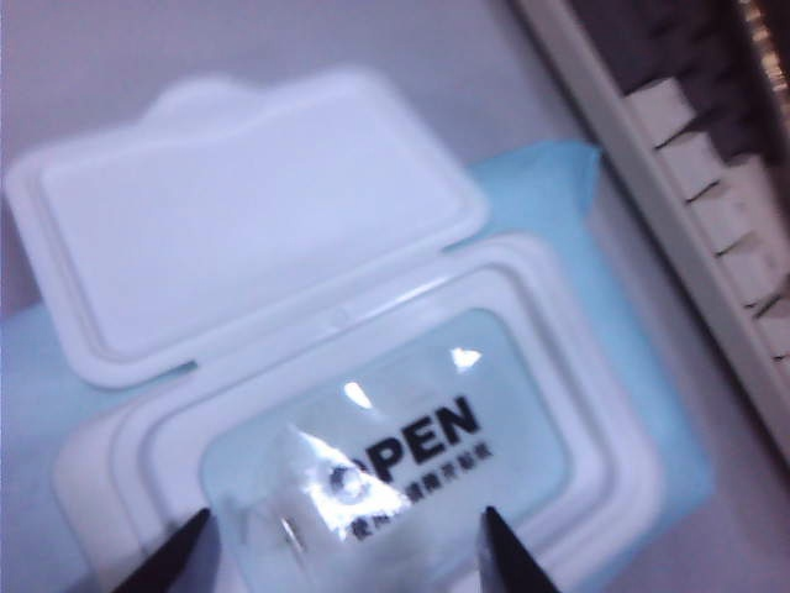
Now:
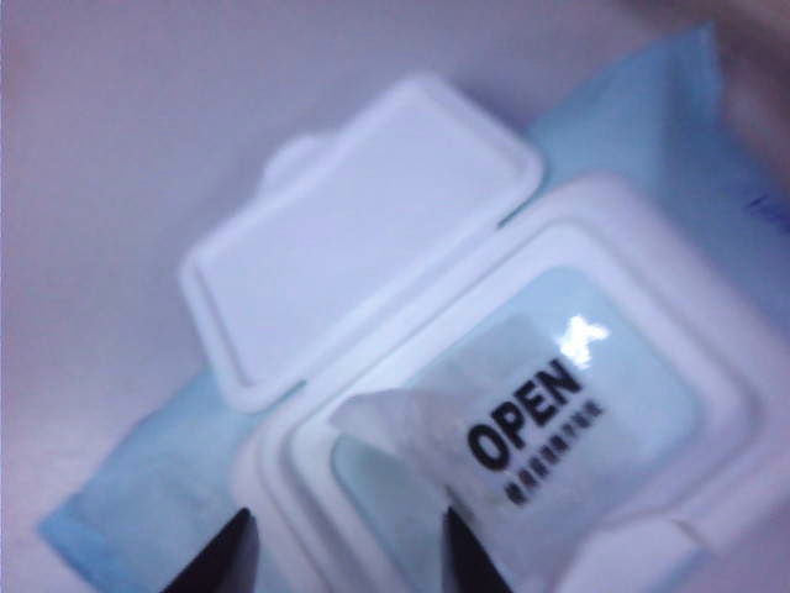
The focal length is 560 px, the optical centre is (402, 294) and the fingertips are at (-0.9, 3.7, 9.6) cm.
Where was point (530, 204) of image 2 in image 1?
[471, 242]
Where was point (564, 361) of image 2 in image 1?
[469, 401]
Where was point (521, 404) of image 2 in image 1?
[406, 440]
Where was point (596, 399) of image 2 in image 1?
[489, 442]
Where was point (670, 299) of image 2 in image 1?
[570, 365]
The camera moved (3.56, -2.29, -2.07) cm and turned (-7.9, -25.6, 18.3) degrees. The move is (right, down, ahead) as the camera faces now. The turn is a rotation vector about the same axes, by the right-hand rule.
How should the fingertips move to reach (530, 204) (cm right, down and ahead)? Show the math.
Match in image 1: (471, 242)
Lens distortion: small
Without the rotation = (471, 242) rotated by (7.9, 25.6, -18.3) degrees = (722, 78)
Parallax in x = 722 - 530 = 192 px
Pixels from centre = 722 - 402 = 320 px
Depth = (focal length × move right - pixels from centre × move ahead) / parallax = (560 × 3.56 - 320 × (-2.07)) / 192 = (1993.6 - (-662.4)) / 192 = 2656 / 192 = 13.8 cm
Right of the camera = (x - centre x) × depth / focal length = (530 - 402) × 13.8 / 560 = 3.2 cm
Down from the camera = (y - centre y) × depth / focal length = (204 - 294) × 13.8 / 560 = -2.2 cm
From the fingertips = (right, down, depth) - fingertips = (3.2, -2.2, 13.8) - (-0.9, 3.7, 9.6) = (4.1, -5.9, 4.2) cm
Between the fingers? no
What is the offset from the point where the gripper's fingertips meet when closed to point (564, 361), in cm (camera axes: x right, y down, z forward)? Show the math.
Match in image 1: (469, 401)
Lens distortion: small
Without the rotation = (469, 401) rotated by (7.9, 25.6, -18.3) degrees = (775, 259)
Parallax in x = 775 - 564 = 211 px
Pixels from centre = 775 - 402 = 373 px
Depth = (focal length × move right - pixels from centre × move ahead) / parallax = (560 × 3.56 - 373 × (-2.07)) / 211 = (1993.6 - (-772.11)) / 211 = 2765.71 / 211 = 13.1 cm
Right of the camera = (x - centre x) × depth / focal length = (564 - 402) × 13.1 / 560 = 3.8 cm
Down from the camera = (y - centre y) × depth / focal length = (361 - 294) × 13.1 / 560 = 1.6 cm
From the fingertips = (right, down, depth) - fingertips = (3.8, 1.6, 13.1) - (-0.9, 3.7, 9.6) = (4.7, -2.1, 3.5) cm
Between the fingers? no
